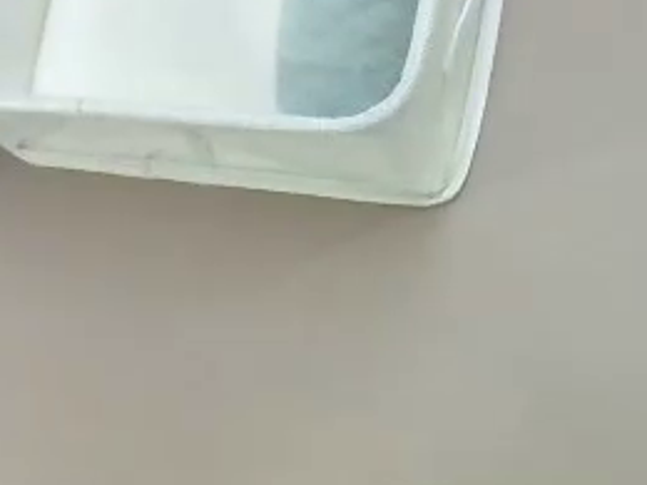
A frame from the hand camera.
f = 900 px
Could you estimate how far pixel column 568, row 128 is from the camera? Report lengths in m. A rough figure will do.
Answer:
0.45 meters
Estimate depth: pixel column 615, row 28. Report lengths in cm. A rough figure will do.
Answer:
45 centimeters
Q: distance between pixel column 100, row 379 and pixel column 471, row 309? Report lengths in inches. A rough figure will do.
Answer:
8 inches
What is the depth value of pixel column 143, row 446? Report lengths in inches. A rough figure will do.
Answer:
19 inches
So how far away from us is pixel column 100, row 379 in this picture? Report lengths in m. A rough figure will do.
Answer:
0.50 meters
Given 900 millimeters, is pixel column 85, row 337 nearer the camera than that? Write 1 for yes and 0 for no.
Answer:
1
